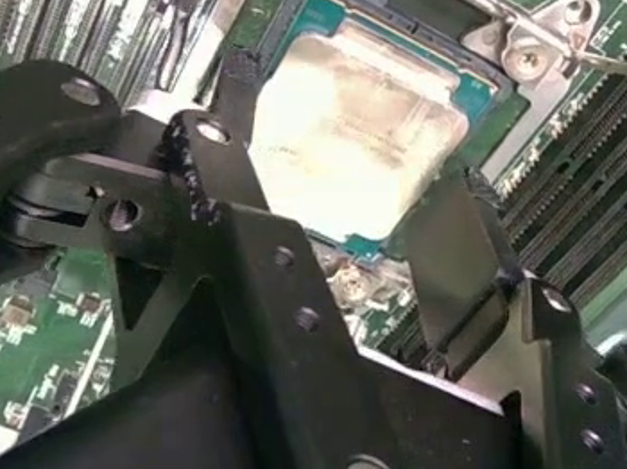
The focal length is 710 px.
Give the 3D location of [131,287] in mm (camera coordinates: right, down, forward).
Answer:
(-27, 8, 106)

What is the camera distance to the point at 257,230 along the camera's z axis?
0.295 ft

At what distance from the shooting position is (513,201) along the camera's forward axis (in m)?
0.171

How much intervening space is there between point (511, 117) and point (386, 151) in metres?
0.029

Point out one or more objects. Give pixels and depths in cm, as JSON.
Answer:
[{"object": "cpu", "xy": [360, 129], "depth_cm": 15.1}]

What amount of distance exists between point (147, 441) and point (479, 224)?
3.42 inches

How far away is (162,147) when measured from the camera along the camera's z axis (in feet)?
0.367

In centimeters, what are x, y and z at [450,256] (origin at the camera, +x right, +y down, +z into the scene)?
(2.6, 0.4, 13.9)

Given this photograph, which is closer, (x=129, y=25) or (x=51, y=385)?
(x=129, y=25)

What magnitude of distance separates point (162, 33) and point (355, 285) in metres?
0.078

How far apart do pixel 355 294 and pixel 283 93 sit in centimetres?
6.0

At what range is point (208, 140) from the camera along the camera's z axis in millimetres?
109

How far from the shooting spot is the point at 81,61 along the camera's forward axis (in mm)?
148

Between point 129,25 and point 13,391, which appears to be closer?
point 129,25

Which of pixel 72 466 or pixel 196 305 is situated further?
pixel 196 305

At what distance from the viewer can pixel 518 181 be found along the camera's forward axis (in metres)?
0.169

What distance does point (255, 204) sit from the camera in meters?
0.100

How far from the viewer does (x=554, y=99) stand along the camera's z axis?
0.155 metres
